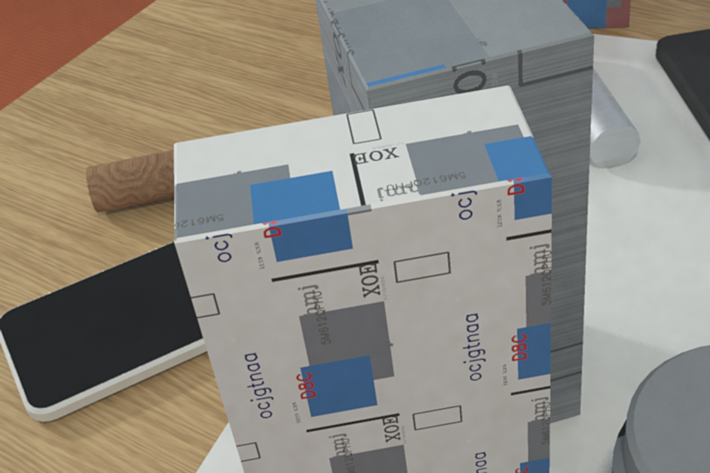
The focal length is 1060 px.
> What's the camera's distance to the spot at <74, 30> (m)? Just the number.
2.504
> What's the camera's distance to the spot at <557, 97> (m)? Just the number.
0.328
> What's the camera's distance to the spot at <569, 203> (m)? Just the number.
0.358
